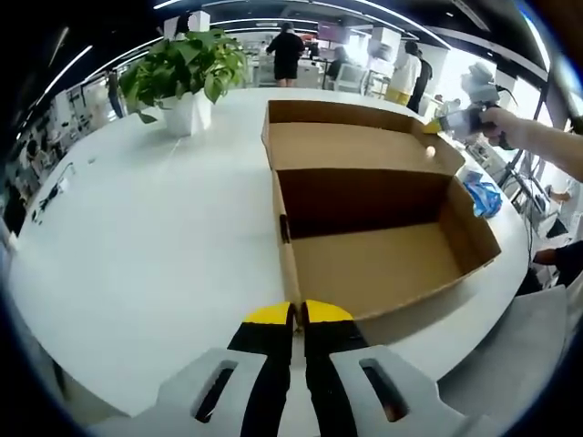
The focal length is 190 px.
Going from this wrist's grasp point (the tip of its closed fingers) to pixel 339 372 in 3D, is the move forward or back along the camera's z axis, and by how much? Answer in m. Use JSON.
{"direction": "back", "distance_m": 0.075}

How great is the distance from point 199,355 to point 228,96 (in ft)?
3.00

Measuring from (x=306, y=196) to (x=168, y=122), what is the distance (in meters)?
0.47

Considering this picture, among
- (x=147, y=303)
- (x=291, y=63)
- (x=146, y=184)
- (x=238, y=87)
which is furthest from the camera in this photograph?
(x=238, y=87)

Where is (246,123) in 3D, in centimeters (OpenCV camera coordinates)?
(-14.9, -26.8, 49.1)

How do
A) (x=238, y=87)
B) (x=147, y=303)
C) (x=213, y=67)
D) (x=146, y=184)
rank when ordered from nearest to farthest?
1. (x=147, y=303)
2. (x=146, y=184)
3. (x=213, y=67)
4. (x=238, y=87)

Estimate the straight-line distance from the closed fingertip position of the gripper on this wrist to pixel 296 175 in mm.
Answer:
117

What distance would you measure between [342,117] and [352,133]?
0.129 feet

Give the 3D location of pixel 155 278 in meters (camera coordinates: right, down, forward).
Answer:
(-0.184, 0.079, 0.188)

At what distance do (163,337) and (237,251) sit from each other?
14.7 centimetres

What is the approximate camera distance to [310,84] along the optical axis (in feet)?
8.17

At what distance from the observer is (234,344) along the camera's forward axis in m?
0.07

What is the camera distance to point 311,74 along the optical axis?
2.36m

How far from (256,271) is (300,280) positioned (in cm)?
5.3

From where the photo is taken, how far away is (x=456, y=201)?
0.736 feet

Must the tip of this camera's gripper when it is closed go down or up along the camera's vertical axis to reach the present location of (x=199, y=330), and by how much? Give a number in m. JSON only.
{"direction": "down", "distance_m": 0.072}

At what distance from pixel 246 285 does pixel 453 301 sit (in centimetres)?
27.1

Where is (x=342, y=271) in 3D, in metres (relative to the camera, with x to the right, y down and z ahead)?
(0.051, 0.063, 0.211)

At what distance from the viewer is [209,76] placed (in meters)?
0.29

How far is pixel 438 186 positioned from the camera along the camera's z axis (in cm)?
24.5

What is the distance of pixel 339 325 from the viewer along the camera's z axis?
0.08m

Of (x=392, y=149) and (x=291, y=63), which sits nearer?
(x=392, y=149)

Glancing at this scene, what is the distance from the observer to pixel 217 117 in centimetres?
52.1

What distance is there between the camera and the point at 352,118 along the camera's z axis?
0.30 metres

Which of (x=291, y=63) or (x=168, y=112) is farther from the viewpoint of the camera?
(x=291, y=63)

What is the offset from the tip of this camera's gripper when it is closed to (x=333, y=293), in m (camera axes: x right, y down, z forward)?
(0.041, 0.032, 0.069)

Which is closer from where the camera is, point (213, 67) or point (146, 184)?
point (146, 184)
